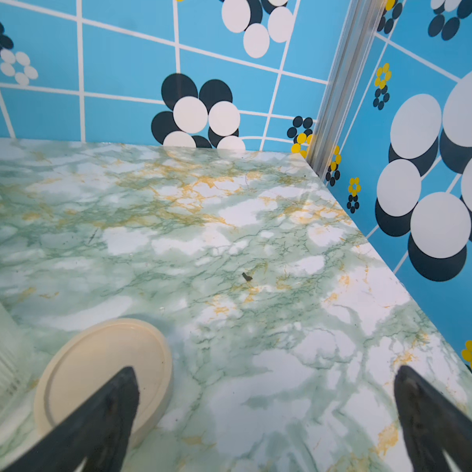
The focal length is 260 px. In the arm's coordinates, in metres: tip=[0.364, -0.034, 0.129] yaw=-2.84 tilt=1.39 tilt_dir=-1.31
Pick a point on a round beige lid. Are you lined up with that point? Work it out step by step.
Round beige lid: at (119, 343)
Where the gripper would land if it went straight down: below the picture
Gap right in the picture ≈ -0.088 m
Gap up in the picture ≈ 0.062 m
Picture right, in the arm's axes = (cos(yaw), sin(yaw)) = (cos(-2.84), sin(-2.84)) = (-0.955, -0.297)
Picture up, in the arm's axes = (-sin(yaw), cos(yaw)) = (0.297, -0.955)
Move = gap right × picture right + gap up × picture up = -0.088 × (-0.955, -0.297) + 0.062 × (0.297, -0.955) = (0.102, -0.033) m
Goal = tip + move = (0.364, -0.034) + (0.102, -0.033) = (0.466, -0.067) m
Length of the move = √(0.102² + (-0.033)²) = 0.107 m
Lined up (within 0.02 m)? 0.107 ≥ 0.02, so no
